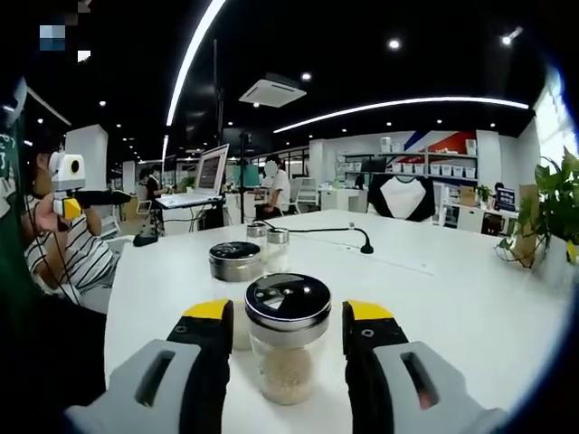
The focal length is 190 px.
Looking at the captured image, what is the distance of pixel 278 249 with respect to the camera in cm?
36.9

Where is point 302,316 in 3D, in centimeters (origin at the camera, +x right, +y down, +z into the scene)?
(0.7, 5.0, 8.6)

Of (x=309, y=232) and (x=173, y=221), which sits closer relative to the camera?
(x=309, y=232)

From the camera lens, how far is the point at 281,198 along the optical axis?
253.0 cm

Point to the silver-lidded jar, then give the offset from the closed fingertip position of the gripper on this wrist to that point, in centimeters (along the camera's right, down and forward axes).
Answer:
(235, 261), offset (-5.6, -1.6, 3.0)

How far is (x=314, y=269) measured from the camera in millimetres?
394

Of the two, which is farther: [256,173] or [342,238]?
[256,173]

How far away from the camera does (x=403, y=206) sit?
105.2 cm

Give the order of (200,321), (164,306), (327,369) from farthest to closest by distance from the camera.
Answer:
(164,306)
(327,369)
(200,321)

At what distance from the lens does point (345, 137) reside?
5696mm

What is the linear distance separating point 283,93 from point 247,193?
1.965 meters

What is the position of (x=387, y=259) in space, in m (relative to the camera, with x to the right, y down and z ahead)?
(0.251, 0.110, 0.424)

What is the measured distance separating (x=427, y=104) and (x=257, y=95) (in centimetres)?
382.2

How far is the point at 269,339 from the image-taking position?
0.288ft

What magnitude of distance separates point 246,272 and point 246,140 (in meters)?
2.069

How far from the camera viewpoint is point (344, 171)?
5.797 meters

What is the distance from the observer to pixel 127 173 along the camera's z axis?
174.77 inches

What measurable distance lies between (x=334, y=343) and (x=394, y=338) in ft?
0.553

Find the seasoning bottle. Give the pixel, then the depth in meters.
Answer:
(287, 336), 0.084 meters
